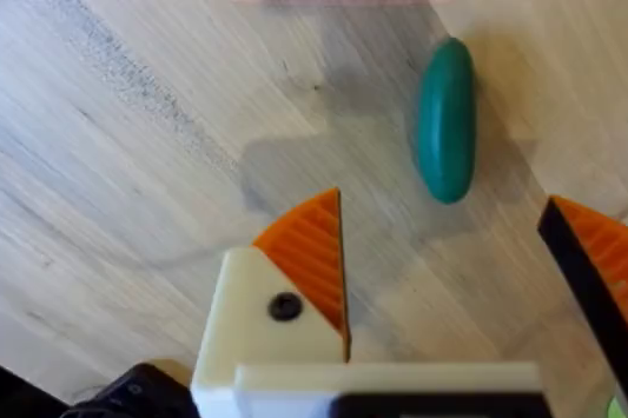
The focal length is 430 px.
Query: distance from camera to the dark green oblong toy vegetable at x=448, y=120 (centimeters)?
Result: Roughly 22.9 centimeters.
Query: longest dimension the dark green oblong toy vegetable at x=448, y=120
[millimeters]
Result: About 90 millimeters.
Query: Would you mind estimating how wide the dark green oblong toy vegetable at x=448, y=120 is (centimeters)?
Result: Best guess: 3.1 centimeters.
